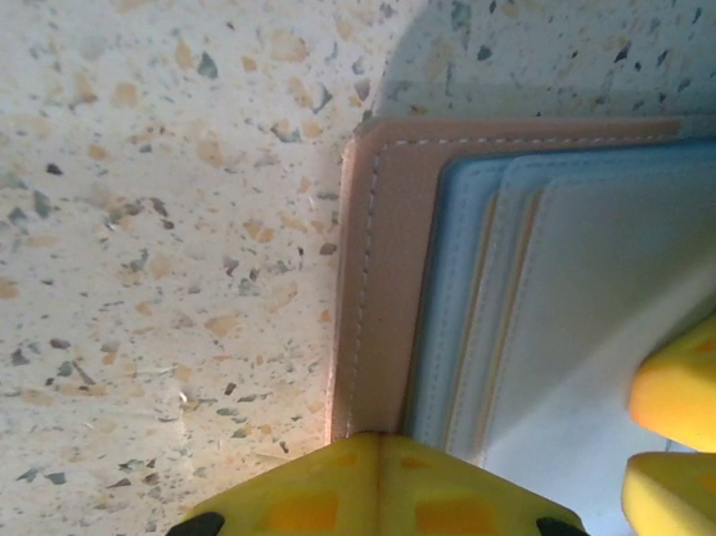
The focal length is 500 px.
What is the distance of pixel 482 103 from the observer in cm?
7.2

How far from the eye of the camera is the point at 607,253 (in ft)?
0.274

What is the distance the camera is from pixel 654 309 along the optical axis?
95mm

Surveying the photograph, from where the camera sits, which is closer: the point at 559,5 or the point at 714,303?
the point at 559,5

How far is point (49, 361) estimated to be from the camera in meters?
0.065

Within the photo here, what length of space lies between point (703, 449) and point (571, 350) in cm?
3.9

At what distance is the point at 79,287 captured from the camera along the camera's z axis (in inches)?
2.44

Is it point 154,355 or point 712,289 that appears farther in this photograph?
point 712,289

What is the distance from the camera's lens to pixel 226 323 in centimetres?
7.2

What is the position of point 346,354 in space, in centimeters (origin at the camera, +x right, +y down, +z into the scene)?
(-0.2, 1.4, 8.0)

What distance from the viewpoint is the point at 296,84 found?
6.1cm

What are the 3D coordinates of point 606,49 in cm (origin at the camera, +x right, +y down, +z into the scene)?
(3.8, -3.4, 7.6)

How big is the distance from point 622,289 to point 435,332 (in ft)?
0.123

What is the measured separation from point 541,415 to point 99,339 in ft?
0.261

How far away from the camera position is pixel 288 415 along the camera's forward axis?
8.4 cm

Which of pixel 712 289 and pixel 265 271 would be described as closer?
pixel 265 271

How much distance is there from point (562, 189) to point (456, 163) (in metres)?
0.018

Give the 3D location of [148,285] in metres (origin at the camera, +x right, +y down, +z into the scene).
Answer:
(-0.027, 0.002, 0.065)

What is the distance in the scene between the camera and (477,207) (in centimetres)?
7.2

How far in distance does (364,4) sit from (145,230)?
0.125 feet

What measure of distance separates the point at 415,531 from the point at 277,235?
4.2 centimetres
